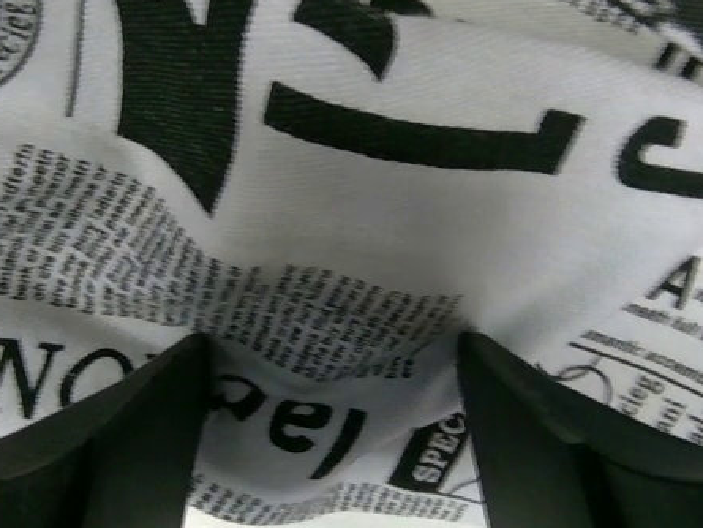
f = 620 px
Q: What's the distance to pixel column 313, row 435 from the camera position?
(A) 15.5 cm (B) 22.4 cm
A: A
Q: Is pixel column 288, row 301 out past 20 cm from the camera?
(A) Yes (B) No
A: B
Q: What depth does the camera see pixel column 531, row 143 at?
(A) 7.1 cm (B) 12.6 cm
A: B
